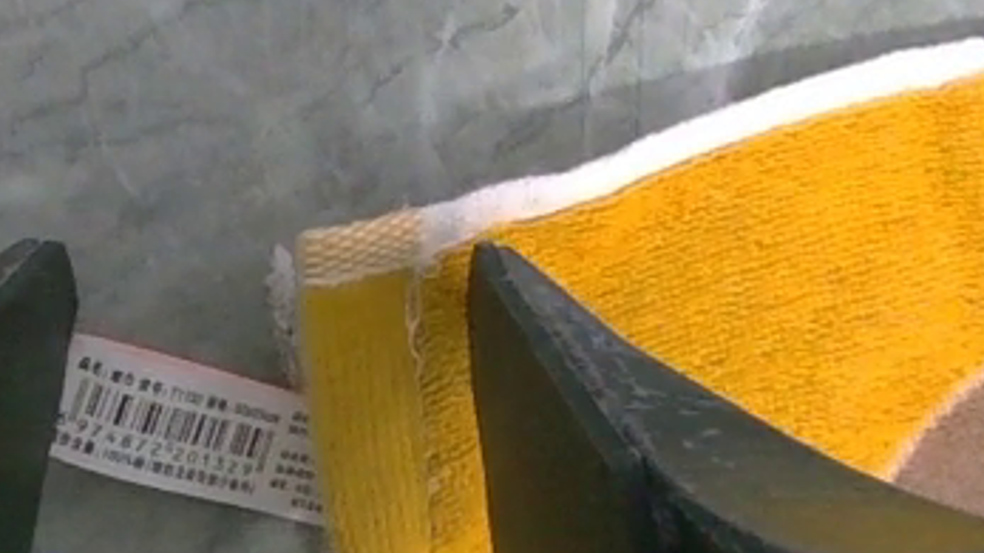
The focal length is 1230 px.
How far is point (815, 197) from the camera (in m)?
0.177
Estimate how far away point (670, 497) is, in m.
0.074
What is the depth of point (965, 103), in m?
0.183
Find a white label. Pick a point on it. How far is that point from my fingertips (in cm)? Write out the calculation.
Where the fingertips would meet: at (263, 270), depth ≈ 14.9 cm
White label: at (171, 423), depth ≈ 15.7 cm
Ahead = object depth - fingertip depth = 15.7 - 14.9 = 0.8 cm
Right of the fingertips ≈ -1.2 cm
Down from the fingertips ≈ 2.1 cm
Distance = sqrt(ahead^2 + right^2 + down^2) = sqrt(0.8^2 + (-1.2)^2 + 2.1^2) = 2.5 cm
